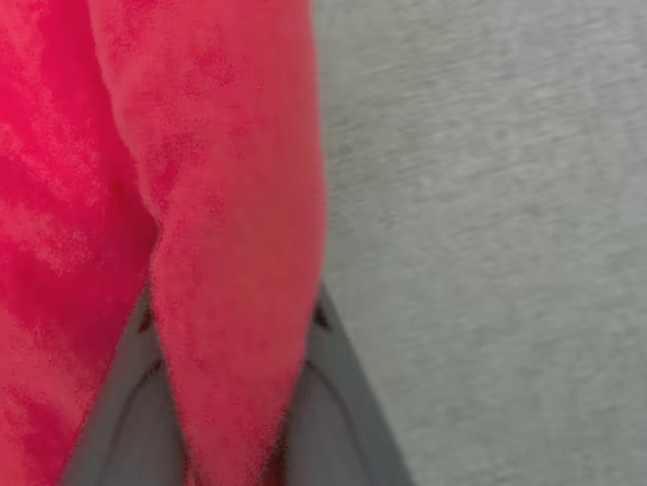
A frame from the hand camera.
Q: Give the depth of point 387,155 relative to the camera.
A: 5.7in
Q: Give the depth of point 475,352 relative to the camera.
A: 5.9in
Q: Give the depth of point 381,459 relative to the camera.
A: 2.7in
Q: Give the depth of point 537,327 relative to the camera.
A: 6.0in
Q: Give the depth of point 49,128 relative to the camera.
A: 4.7in
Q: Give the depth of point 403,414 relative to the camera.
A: 5.8in
